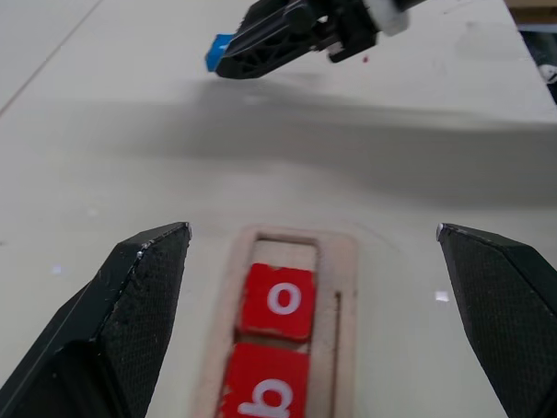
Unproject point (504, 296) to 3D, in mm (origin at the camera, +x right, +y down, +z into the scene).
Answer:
(46, 18, 73)

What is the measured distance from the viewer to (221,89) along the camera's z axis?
259 millimetres

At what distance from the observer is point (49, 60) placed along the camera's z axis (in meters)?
0.288

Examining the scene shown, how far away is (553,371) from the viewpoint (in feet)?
0.197

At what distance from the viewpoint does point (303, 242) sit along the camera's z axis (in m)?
0.183

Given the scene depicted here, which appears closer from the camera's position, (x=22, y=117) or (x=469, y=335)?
(x=469, y=335)

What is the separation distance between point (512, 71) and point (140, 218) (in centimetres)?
29.0

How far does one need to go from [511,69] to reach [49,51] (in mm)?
370

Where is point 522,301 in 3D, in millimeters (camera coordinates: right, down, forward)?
(46, 18, 67)

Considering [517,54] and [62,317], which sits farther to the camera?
[517,54]

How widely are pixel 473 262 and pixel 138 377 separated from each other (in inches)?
3.05

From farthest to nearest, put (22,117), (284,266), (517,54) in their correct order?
(517,54), (22,117), (284,266)

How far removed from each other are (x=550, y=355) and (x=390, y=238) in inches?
4.97

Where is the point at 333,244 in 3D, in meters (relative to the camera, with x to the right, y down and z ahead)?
(0.028, 0.018, 0.182)

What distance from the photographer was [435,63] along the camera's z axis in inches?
11.06

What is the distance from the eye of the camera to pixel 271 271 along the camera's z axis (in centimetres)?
16.5

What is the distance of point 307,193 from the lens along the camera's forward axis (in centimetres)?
20.4

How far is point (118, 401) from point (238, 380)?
0.268 ft

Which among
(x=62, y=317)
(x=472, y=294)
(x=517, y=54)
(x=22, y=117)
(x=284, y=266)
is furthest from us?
(x=517, y=54)

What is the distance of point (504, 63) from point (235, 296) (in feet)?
0.914

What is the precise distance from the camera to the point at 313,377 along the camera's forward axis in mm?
144

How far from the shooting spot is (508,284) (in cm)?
7.2

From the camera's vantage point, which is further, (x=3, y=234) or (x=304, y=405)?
(x=3, y=234)
